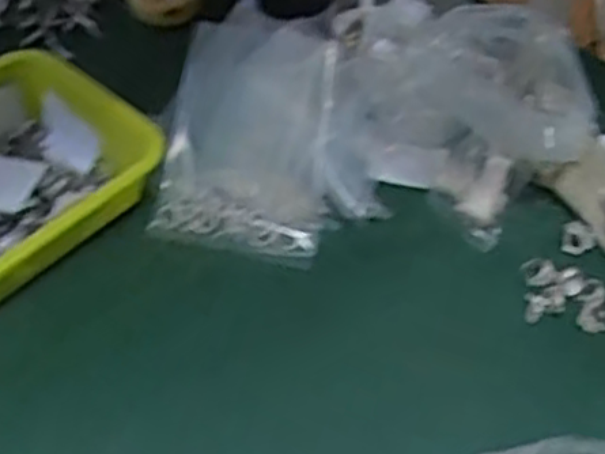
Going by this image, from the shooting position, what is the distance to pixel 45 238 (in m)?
0.72

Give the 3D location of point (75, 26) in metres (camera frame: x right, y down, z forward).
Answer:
(-0.234, -0.208, 0.953)

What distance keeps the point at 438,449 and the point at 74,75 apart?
44.1cm

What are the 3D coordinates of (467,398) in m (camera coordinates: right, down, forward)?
(0.127, 0.133, 0.686)

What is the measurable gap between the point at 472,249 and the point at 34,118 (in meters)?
0.41

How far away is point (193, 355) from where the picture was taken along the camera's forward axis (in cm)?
71.7

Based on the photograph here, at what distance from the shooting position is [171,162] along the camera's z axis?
81.9 centimetres

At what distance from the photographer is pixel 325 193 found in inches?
30.50

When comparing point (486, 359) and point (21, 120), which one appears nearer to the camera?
point (486, 359)

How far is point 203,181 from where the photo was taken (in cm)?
80.4

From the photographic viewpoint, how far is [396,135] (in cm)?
82.2

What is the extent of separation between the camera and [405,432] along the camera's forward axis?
68.5 cm

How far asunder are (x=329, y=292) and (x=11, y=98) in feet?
1.11

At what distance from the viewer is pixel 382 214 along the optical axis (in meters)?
0.79

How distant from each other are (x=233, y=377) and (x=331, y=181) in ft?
0.61

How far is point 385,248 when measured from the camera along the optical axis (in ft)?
2.49

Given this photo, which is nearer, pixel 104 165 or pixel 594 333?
pixel 594 333

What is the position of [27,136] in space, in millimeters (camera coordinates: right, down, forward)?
(-249, -82, 841)

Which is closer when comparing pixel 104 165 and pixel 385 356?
pixel 385 356

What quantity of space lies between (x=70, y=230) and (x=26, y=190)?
6.6 centimetres

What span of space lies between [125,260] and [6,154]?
15.4 cm
